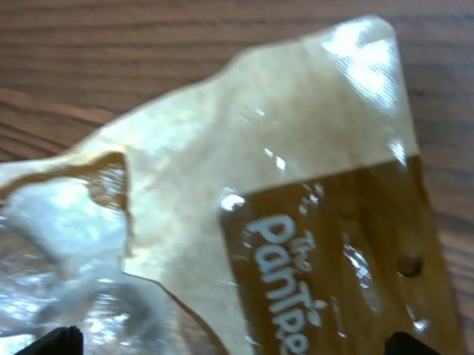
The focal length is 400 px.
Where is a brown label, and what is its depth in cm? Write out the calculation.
Location: (340, 272)
Opposite edges: (243, 304), (440, 254)
Apparent span = sqrt((440 - 243)^2 + (304 - 254)^2) = 203 px
True span: about 6.8 cm
Depth = focal length * true span / apparent span = 400 * 6.8 / 203 = 13.4 cm
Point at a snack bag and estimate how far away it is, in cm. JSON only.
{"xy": [218, 237], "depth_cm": 14.4}
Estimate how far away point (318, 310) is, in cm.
13.7
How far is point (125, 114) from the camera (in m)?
0.160
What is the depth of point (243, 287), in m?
0.144
